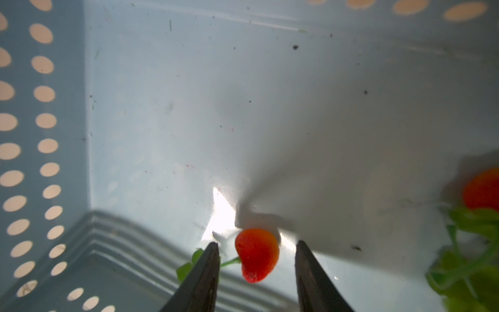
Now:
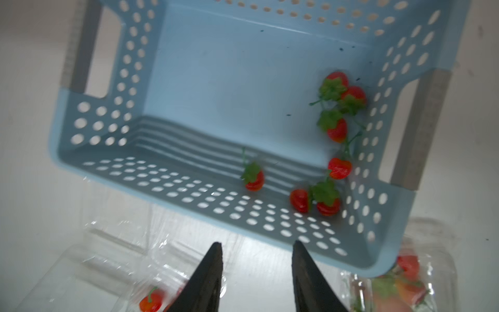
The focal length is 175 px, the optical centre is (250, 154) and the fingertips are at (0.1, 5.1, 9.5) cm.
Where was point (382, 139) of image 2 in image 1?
out of view
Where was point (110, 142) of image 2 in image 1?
[32, 286]
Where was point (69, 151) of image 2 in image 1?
out of view
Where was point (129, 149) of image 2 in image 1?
[78, 267]
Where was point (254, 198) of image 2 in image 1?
out of view
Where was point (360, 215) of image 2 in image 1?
out of view
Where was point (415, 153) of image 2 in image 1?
out of view
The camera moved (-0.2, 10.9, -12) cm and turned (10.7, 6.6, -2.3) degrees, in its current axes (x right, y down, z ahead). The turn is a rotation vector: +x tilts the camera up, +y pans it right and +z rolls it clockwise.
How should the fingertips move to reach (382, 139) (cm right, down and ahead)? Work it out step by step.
Same point in image 1: out of view, so can't triangulate
Depth ≈ 15.7 cm
Right of the camera = (x - centre x) * depth / focal length = (382 - 250) * 15.7 / 175 = 11.8 cm
Down from the camera = (y - centre y) * depth / focal length = (139 - 154) * 15.7 / 175 = -1.3 cm
From the fingertips = (right, down, depth) - fingertips = (11.8, -1.3, 15.7) - (0.1, 5.1, 9.5) = (11.7, -6.4, 6.2) cm
Between the fingers? no
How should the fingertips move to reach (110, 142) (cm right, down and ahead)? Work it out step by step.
Same point in image 1: (32, 286)
Lens distortion: small
Corrected for the turn = (32, 286) rotated by (-10.7, -6.6, 2.3) degrees = (-96, 370)
Shift in y = 370 - 142 = 228 px
Pixels from centre = 370 - 154 = 216 px
Depth = (focal length * move down - pixels from centre * move ahead) / shift = (175 * 10.9 - 216 * (-12)) / 228 = (1907.5 - (-2592)) / 228 = 4499.5 / 228 = 19.7 cm
Right of the camera = (x - centre x) * depth / focal length = (110 - 250) * 19.7 / 175 = -15.8 cm
Down from the camera = (y - centre y) * depth / focal length = (142 - 154) * 19.7 / 175 = -1.4 cm
From the fingertips = (right, down, depth) - fingertips = (-15.8, -1.4, 19.7) - (0.1, 5.1, 9.5) = (-15.9, -6.5, 10.2) cm
Between the fingers? no
